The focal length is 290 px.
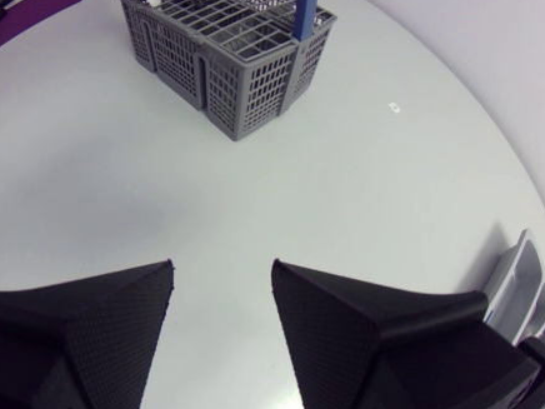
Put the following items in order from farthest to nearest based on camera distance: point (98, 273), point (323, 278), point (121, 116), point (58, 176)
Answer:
point (121, 116) → point (58, 176) → point (98, 273) → point (323, 278)

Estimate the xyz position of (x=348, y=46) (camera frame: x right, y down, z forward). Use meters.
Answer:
(0.139, -0.264, 0.422)

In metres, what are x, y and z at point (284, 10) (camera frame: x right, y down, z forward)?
(0.020, -0.197, 0.244)

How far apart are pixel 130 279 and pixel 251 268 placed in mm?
191

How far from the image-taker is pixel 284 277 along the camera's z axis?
0.361ft

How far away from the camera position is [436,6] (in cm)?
41.4

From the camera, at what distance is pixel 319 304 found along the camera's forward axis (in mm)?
80

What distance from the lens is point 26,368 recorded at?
0.03 m

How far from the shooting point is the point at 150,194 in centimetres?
27.2

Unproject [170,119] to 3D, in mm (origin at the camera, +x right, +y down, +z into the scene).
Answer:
(-118, -101, 309)

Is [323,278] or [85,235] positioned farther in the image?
[85,235]

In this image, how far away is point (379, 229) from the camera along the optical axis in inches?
11.99

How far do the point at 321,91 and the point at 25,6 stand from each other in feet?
2.51

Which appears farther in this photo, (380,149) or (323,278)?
(380,149)

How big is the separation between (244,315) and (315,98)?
0.918 feet

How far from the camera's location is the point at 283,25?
22.8 centimetres

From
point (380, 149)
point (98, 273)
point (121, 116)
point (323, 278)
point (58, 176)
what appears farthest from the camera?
point (380, 149)

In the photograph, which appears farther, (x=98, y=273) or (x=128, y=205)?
(x=128, y=205)

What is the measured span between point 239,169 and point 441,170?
28.8 centimetres

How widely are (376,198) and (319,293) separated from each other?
10.37 inches

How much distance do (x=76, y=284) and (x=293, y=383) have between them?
9.24 inches

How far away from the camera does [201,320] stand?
23.9 cm

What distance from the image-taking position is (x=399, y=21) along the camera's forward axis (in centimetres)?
51.2
